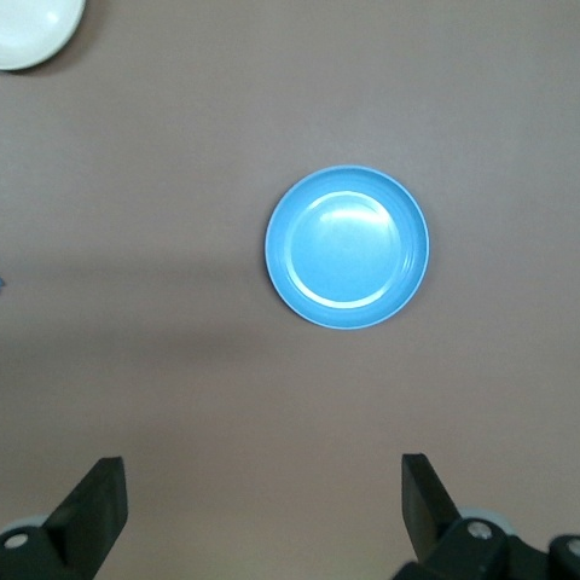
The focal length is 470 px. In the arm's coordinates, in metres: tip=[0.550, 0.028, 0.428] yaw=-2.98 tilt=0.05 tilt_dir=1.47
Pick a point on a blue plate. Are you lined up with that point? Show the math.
Blue plate: pixel (347, 247)
Spot straight below the gripper: (288, 283)
Gap right in the image ~ 0.074 m
Gap up in the image ~ 0.043 m
Image right, in the arm's axes = (cos(yaw), sin(yaw)) = (cos(-2.98), sin(-2.98)) = (-0.987, -0.161)
Image up, in the arm's axes = (-sin(yaw), cos(yaw)) = (0.161, -0.987)
Move = gap right * image right + gap up * image up = 0.074 * (-0.987, -0.161) + 0.043 * (0.161, -0.987) = (-0.066, -0.054) m
Goal = tip + move = (0.550, 0.028) + (-0.066, -0.054) = (0.484, -0.026) m
Distance to move = sqrt((-0.066)**2 + (-0.054)**2) = 0.085 m
Lined up (within 0.02 m)? 0.085 >= 0.02, so no
